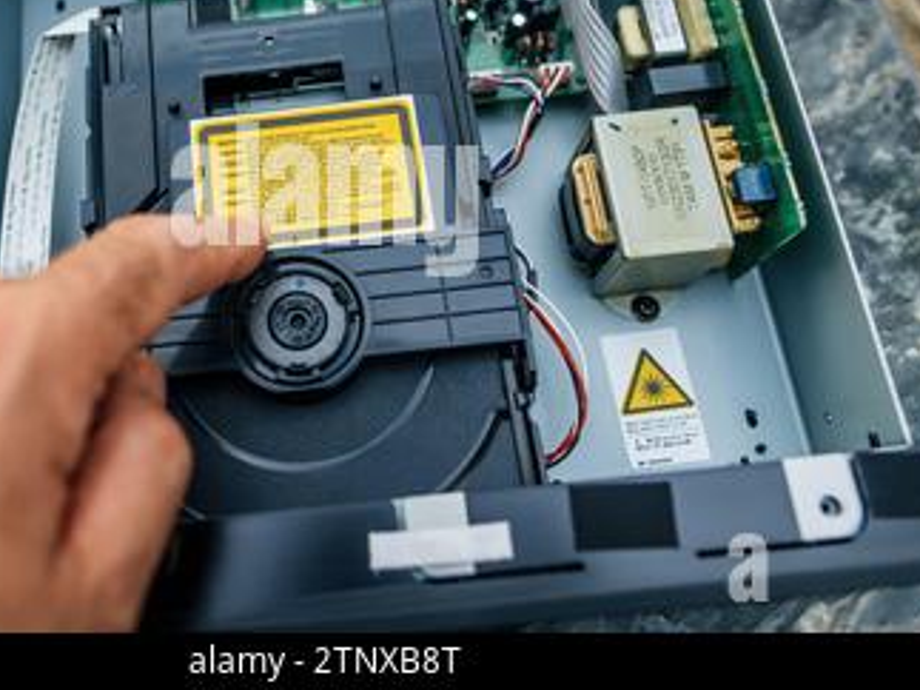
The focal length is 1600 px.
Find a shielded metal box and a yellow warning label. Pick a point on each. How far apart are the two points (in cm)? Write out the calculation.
Shielded metal box: at (659, 201), depth ~ 49.8 cm
Yellow warning label: at (317, 172), depth ~ 47.5 cm
Gap in the image plane ~ 10.7 cm
Depth gap = 49.8 - 47.5 = 2.3 cm
Distance = sqrt(gap in the image plane**2 + depth gap**2) = sqrt(10.7**2 + 2.3**2) = 10.9 cm
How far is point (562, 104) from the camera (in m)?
0.555
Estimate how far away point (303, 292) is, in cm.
45.7
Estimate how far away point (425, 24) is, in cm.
50.0
